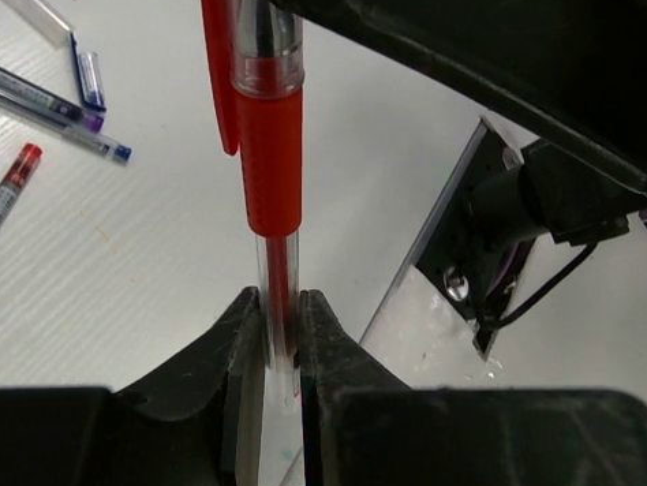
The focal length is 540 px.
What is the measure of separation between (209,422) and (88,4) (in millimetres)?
328

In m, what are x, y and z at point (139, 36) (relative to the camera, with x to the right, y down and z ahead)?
(-0.117, -0.131, 0.333)

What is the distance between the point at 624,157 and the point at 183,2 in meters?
0.34

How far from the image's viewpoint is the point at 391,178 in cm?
44.0

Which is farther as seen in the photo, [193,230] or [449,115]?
[449,115]

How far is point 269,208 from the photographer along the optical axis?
0.10 metres

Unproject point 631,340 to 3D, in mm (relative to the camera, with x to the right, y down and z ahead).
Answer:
(348, 110, 612)

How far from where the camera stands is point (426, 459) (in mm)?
32

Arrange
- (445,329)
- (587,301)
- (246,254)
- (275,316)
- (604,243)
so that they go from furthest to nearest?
(604,243) > (587,301) > (445,329) > (246,254) > (275,316)

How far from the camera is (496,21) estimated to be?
2.96 inches

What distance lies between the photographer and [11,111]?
0.904 feet

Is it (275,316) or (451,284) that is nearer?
(275,316)

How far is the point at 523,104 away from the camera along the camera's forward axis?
0.277 ft

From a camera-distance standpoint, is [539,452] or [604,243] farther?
[604,243]

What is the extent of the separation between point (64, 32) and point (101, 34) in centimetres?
2.2

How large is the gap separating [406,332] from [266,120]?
1.092 feet

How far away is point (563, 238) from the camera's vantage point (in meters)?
0.40

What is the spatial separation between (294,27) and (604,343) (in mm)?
598

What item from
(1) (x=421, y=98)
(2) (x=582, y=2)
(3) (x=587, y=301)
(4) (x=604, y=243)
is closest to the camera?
(2) (x=582, y=2)

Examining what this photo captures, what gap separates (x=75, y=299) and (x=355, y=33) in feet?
0.82

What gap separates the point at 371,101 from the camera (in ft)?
1.48

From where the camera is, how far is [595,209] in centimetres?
37.6

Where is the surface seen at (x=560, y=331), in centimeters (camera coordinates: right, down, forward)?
(23.3, 8.7, 53.2)
